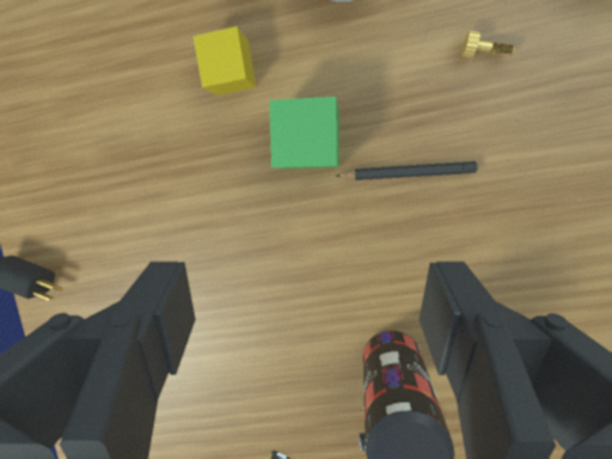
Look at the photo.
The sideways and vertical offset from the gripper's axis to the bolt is 13.9 cm right and 5.2 cm up.
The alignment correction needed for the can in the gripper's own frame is 5.9 cm right and 13.5 cm down.
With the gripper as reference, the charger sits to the left.
